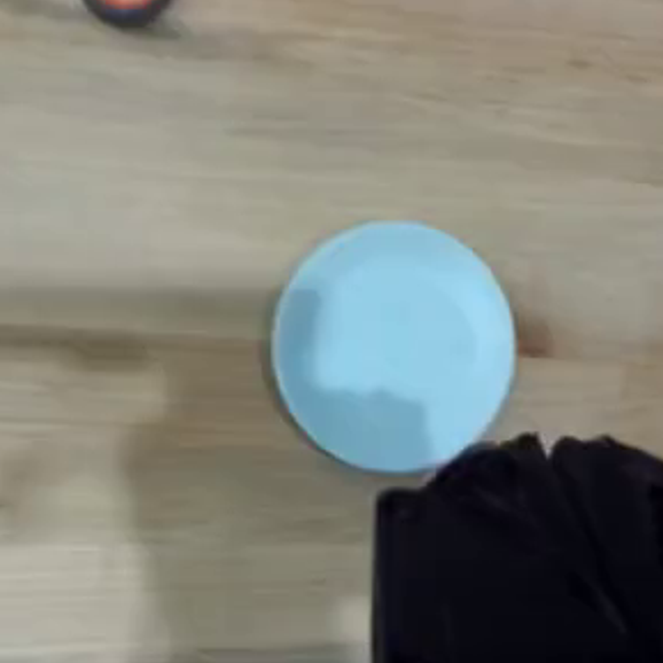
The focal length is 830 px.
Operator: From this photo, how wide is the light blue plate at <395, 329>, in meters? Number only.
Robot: 0.114
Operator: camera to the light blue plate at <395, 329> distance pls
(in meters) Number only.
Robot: 0.382
